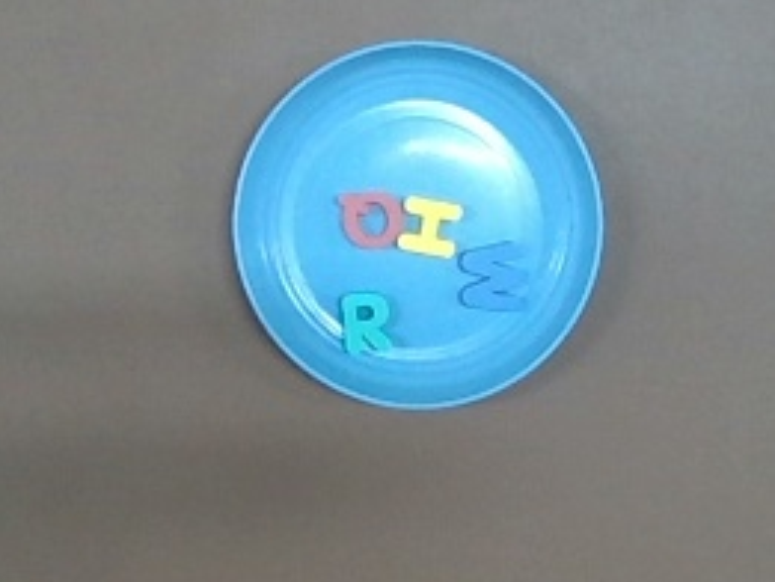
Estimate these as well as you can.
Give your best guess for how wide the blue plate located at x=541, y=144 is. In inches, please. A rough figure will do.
8 inches
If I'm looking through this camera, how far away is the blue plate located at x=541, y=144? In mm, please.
623 millimeters
